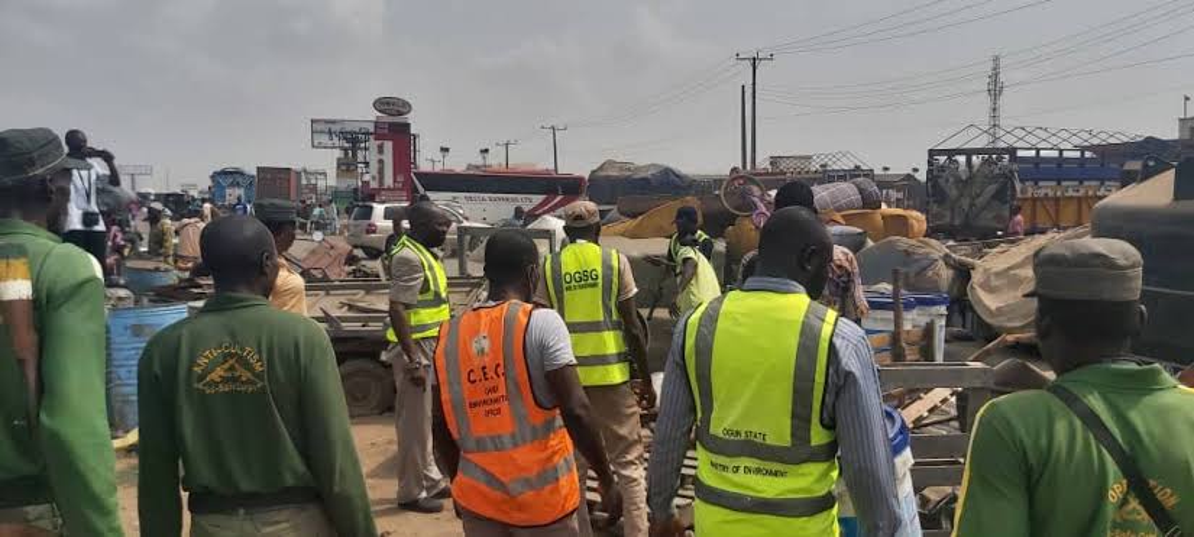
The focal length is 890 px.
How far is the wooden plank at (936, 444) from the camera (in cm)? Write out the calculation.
Opposite edges: (911, 446), (968, 445)
Real size ≈ 26.7 cm
Size in pixels = √((968 − 911)² + (446 − 445)²) = 57 px
Distance from the camera = focal length × real size / size in pixels = 890 × 26.7 / 57 = 416.9 cm
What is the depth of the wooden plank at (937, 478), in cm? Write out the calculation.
Opposite edges: (912, 477), (962, 476)
Real size ≈ 23.4 cm
Size in pixels = √((962 − 912)² + (477 − 476)²) = 50 px
Distance from the camera = focal length × real size / size in pixels = 890 × 23.4 / 50 = 416.5 cm
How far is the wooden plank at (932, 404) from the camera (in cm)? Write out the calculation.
Opposite edges: (906, 422), (957, 389)
Real size ≈ 34.6 cm
Size in pixels = √((957 − 906)² + (422 − 389)²) = 61 px
Distance from the camera = focal length × real size / size in pixels = 890 × 34.6 / 61 = 504.8 cm
